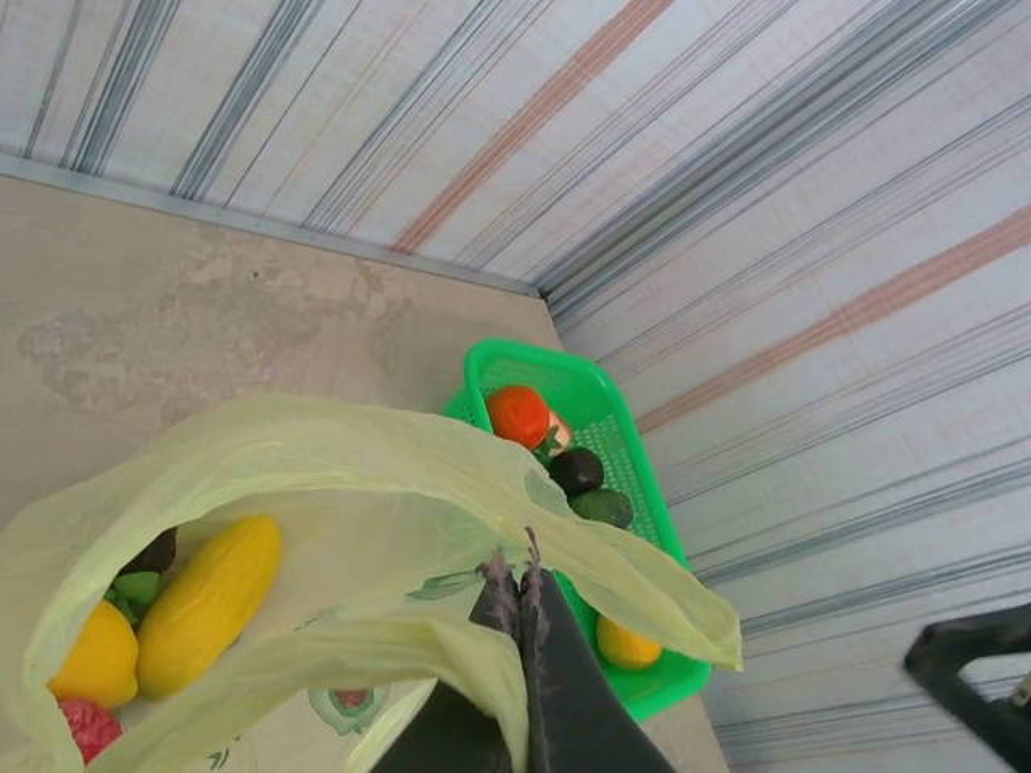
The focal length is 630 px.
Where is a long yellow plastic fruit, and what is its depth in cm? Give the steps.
Position in the image: (216, 595)
Edges: (174, 579), (239, 634)
Apparent size = √((239 - 174)² + (634 - 579)²) = 85 px
Physical size ≈ 5.3 cm
Distance = focal length × physical size / apparent size = 630 × 5.3 / 85 = 39.3 cm
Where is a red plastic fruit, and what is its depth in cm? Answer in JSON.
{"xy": [94, 725], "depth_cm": 31.1}
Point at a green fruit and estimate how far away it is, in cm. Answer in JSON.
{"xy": [603, 506], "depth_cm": 69.4}
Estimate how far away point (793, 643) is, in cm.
76.2
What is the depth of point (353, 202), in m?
0.687
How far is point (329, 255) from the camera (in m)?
0.674
